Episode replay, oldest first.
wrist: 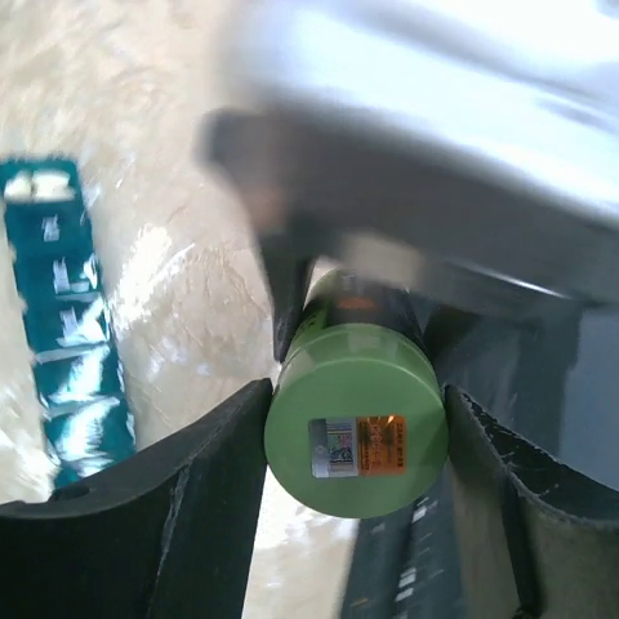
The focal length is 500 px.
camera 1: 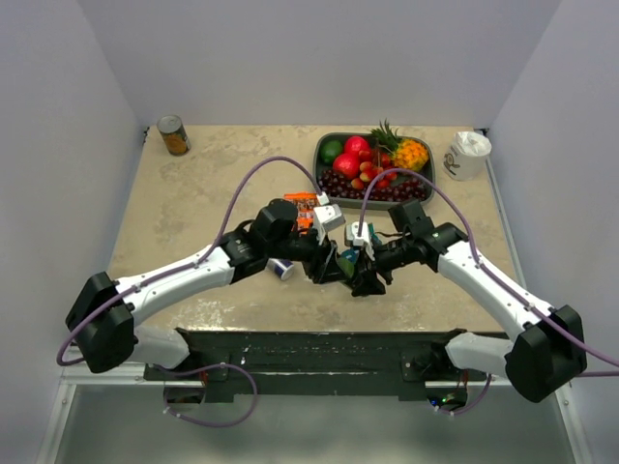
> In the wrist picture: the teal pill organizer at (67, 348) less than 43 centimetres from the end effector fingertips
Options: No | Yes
Yes
